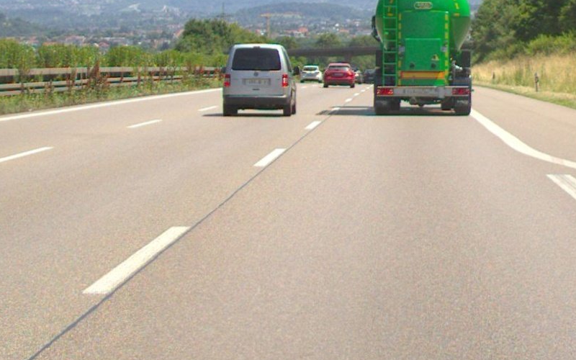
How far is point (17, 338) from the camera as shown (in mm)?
13307

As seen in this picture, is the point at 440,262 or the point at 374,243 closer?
the point at 440,262

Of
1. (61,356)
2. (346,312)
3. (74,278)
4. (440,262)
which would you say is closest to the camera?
(61,356)

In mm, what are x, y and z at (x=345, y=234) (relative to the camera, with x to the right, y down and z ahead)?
(494, 458, 20963)

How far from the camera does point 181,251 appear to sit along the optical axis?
19195mm

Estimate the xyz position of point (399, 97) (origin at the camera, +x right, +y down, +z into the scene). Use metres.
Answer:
(2.87, -2.09, 63.04)

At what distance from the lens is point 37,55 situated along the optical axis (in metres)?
69.8

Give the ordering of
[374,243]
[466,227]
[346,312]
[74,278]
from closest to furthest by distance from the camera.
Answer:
[346,312]
[74,278]
[374,243]
[466,227]

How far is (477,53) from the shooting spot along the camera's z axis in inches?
2521

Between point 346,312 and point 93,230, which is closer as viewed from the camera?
point 346,312

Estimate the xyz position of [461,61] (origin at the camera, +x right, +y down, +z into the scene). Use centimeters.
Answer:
(442, -300, 6281)

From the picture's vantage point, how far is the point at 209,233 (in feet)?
69.2

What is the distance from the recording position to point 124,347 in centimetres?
1288

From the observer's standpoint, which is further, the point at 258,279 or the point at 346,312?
the point at 258,279

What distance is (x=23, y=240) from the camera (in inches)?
791

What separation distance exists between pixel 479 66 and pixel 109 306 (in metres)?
48.4

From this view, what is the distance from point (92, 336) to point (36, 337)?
1.11 feet

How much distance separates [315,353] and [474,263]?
5552mm

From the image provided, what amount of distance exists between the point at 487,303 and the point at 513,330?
1.33 m

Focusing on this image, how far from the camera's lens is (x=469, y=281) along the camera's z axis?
16.7 m

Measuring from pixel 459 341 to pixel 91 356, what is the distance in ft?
6.64

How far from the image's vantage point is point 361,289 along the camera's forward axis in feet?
53.1

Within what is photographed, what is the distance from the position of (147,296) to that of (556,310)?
2.65 meters
